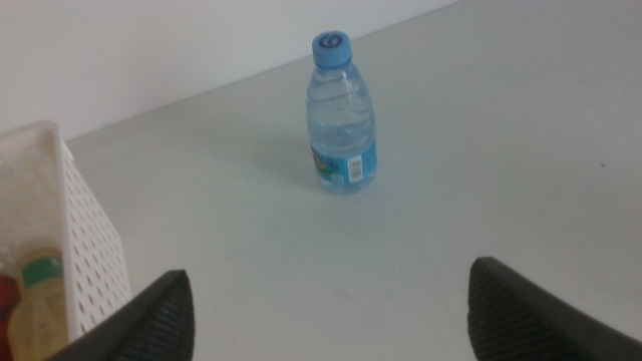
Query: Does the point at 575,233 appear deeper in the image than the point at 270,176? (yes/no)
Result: No
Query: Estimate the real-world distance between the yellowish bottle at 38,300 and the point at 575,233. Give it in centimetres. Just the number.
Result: 45.7
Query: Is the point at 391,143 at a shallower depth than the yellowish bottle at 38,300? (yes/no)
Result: No
